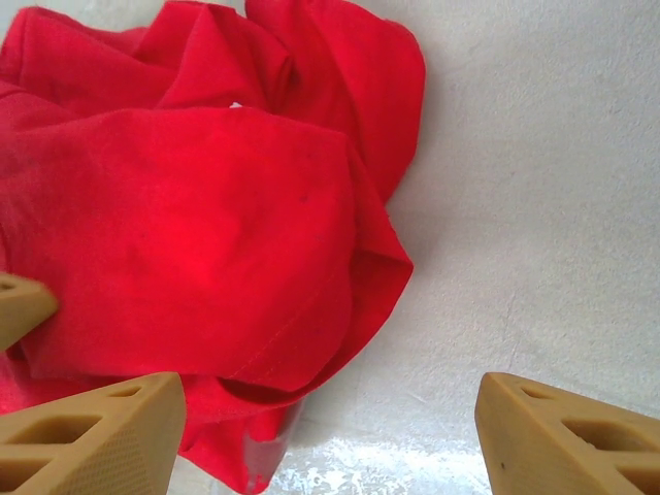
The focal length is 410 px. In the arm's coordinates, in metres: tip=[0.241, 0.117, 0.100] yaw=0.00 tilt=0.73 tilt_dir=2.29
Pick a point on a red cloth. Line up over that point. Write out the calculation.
Red cloth: pixel (211, 241)
Spot straight below the gripper: (439, 337)
Gap right in the picture ≈ -0.053 m
Gap up in the picture ≈ 0.038 m
Picture right, in the arm's axes = (cos(yaw), sin(yaw)) = (cos(0.00), sin(0.00)) = (1.000, 0.000)
Picture up, in the arm's axes = (-sin(yaw), cos(yaw)) = (0.000, 1.000)
Move = gap right × picture right + gap up × picture up = -0.053 × (1.000, 0.000) + 0.038 × (0.000, 1.000) = (-0.053, 0.038) m
Target = tip + move = (0.241, 0.117) + (-0.053, 0.038) = (0.188, 0.155) m
Length of the move = √((-0.053)² + 0.038²) = 0.065 m
Lined up before the move (within 0.02 m)? 0.065 ≥ 0.02, so no
